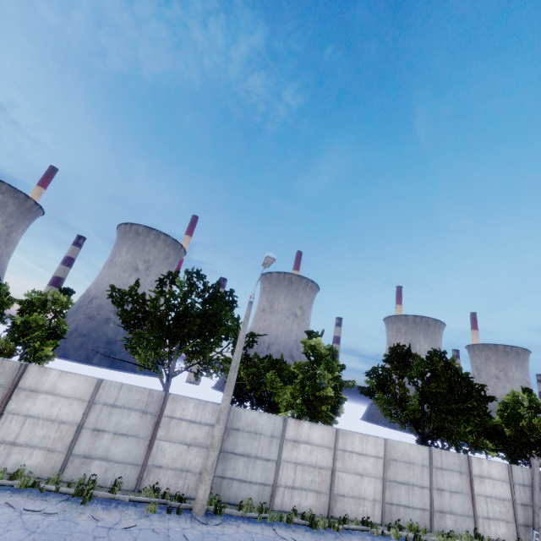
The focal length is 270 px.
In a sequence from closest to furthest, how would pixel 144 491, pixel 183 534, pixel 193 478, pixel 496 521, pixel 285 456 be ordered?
pixel 183 534 < pixel 144 491 < pixel 193 478 < pixel 285 456 < pixel 496 521

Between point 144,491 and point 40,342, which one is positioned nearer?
point 144,491

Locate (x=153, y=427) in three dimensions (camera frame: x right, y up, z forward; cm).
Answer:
(-509, -682, 1176)

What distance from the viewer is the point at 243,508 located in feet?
36.1

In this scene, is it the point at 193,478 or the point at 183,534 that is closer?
the point at 183,534

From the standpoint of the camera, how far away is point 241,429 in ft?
41.7

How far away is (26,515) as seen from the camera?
26.5 feet

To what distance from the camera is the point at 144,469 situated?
11.2 metres

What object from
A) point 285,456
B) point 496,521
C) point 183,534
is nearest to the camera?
point 183,534

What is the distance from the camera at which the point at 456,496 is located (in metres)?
14.7

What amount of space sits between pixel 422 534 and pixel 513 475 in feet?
26.2

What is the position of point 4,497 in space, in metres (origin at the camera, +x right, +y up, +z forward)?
(-8.53, -7.28, 8.68)

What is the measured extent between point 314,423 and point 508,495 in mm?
12687

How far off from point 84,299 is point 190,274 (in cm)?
8099

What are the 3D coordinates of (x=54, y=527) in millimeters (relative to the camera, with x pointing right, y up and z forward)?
(-6250, -7449, 7828)

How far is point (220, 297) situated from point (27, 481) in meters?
11.5

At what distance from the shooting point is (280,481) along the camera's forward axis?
12477mm

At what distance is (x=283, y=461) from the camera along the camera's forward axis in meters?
12.8

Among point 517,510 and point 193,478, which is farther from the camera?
point 517,510

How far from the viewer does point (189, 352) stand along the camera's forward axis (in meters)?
15.9

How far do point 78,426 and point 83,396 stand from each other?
1.14m

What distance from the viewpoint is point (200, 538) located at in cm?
881

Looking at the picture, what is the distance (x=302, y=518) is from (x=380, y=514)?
4.62 metres
